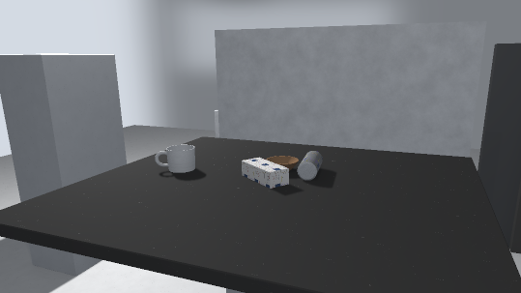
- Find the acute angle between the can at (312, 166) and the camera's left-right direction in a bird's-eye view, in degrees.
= 74
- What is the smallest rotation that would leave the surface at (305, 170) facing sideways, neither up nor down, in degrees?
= 0
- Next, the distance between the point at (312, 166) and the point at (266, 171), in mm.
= 130
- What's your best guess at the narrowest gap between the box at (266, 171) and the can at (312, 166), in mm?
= 41
